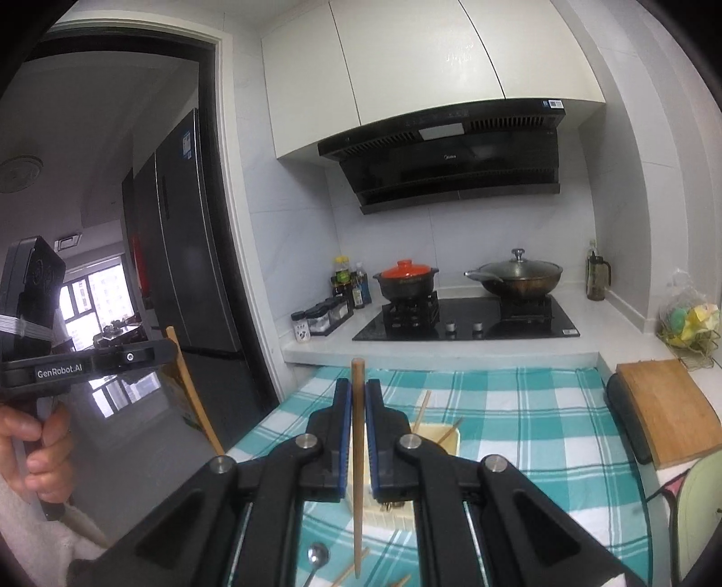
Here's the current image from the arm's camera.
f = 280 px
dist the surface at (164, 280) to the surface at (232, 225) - 0.686 metres
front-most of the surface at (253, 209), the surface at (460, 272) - the surface at (253, 209)
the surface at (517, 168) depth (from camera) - 0.794 metres
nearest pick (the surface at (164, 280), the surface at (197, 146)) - the surface at (197, 146)
